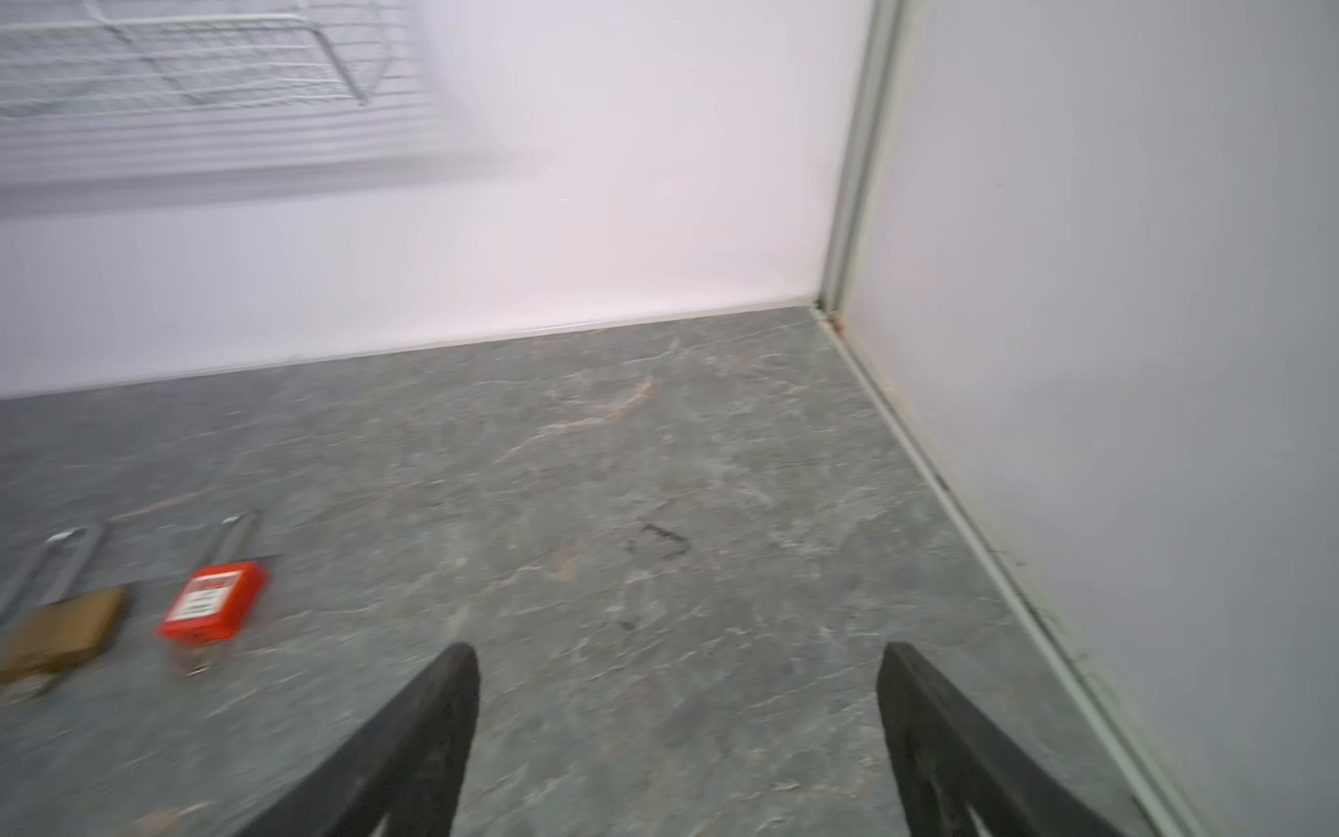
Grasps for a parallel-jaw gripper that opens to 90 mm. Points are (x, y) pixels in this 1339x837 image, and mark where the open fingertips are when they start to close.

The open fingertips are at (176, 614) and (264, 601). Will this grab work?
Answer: Yes

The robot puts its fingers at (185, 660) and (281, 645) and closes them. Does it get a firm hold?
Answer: No

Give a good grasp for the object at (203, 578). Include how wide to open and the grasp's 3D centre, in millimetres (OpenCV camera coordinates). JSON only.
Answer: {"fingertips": [[141, 642], [268, 626]], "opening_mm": 81, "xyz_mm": [-322, 148, 320]}

